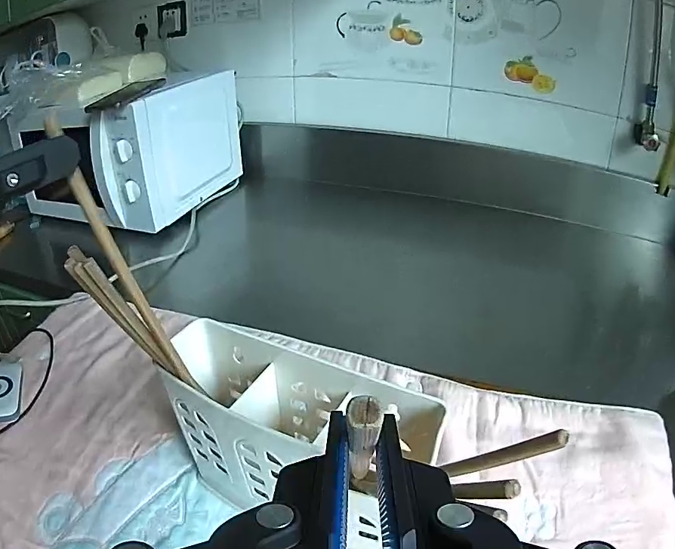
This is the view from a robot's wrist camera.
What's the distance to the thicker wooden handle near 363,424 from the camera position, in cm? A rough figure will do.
Approximately 11cm
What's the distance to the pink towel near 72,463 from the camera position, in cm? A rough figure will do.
Approximately 37cm
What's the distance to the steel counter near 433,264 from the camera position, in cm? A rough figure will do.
Approximately 70cm
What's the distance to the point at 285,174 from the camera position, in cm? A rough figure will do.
Approximately 103cm
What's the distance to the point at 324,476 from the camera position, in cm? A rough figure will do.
Approximately 9cm
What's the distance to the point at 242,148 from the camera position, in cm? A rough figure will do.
Approximately 102cm
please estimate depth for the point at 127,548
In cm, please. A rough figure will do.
Approximately 6cm
